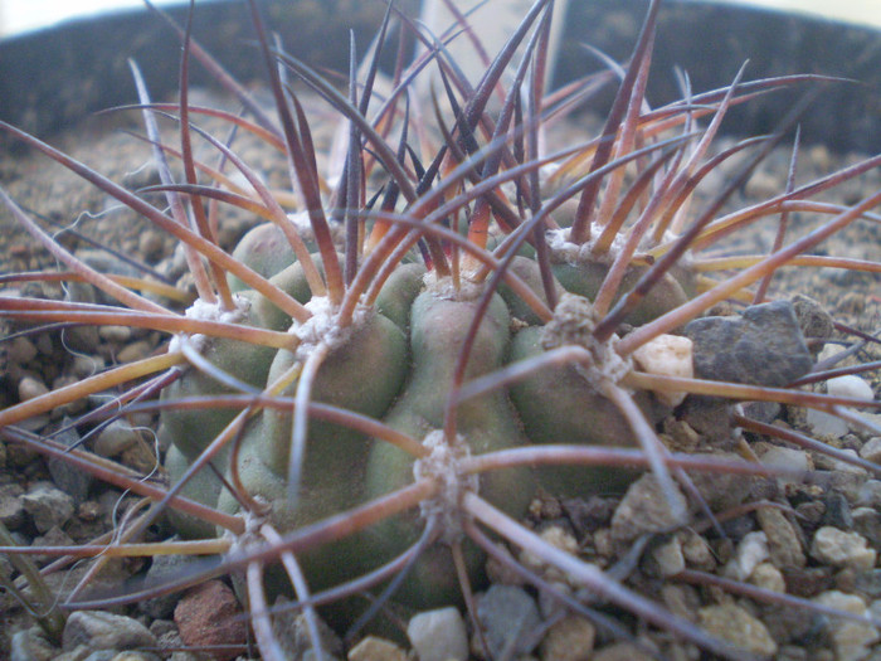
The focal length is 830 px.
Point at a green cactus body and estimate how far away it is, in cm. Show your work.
Position in the image: (419, 408)
Edges: (170, 461), (684, 295)
Size in pixels = sqrt((684 - 170)**2 + (461 - 295)**2) = 540 px
Actual size ~ 5.8 cm
Depth = focal length * actual size / size in pixels = 830 * 5.8 / 540 = 8.9 cm
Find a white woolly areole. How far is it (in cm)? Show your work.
Position in the image: (447, 481)
Edges: (439, 429), (449, 543)
Size in pixels = sqrt((449 - 439)**2 + (543 - 429)**2) = 114 px
Actual size ~ 1.1 cm
Depth = focal length * actual size / size in pixels = 830 * 1.1 / 114 = 8.0 cm
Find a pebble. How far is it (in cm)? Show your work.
Position in the image: (751, 346)
Edges: (695, 346), (806, 346)
Size in pixels = 806 - 695 = 111 px
Actual size ~ 1.2 cm
Depth = focal length * actual size / size in pixels = 830 * 1.2 / 111 = 9.0 cm
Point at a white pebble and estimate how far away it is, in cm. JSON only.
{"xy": [667, 361], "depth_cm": 9.0}
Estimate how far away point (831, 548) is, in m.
0.088
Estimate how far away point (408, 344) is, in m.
0.093
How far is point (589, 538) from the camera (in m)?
0.085
